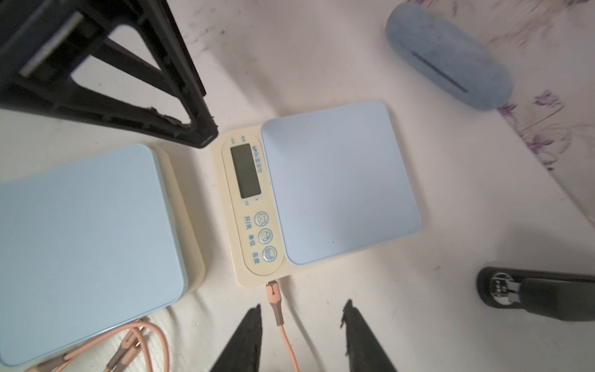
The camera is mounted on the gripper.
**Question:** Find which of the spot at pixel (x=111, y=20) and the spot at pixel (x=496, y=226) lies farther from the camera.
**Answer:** The spot at pixel (x=496, y=226) is further away.

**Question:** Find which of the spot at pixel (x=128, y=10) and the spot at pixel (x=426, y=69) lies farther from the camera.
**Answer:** The spot at pixel (x=426, y=69) is further away.

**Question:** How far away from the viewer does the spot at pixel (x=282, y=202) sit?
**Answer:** Roughly 199 millimeters.

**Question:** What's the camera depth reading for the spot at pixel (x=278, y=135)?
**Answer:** That's 212 millimeters.

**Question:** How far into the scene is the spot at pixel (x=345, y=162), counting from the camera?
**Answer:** The camera is 216 millimeters from the spot at pixel (x=345, y=162).

